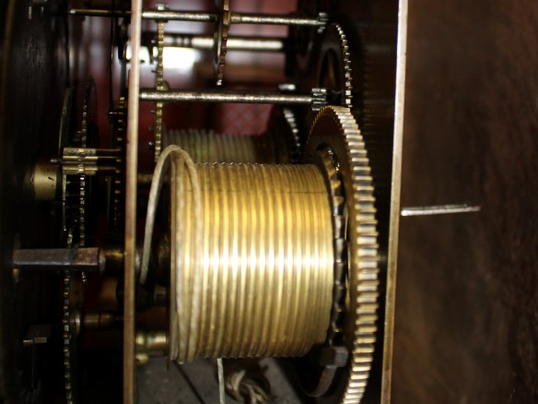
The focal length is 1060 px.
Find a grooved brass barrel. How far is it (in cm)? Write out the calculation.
Location: (250, 261)
Edges: (242, 355), (257, 165)
Apparent size = √((257 - 242)² + (355 - 165)²) = 191 px
Actual size ≈ 4.7 cm
Distance from the camera = focal length × actual size / apparent size = 1060 × 4.7 / 191 = 26.1 cm
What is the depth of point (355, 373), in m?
0.264
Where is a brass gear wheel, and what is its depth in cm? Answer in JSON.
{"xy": [358, 257], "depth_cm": 25.9}
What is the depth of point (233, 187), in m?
0.268
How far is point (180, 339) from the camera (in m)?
0.260
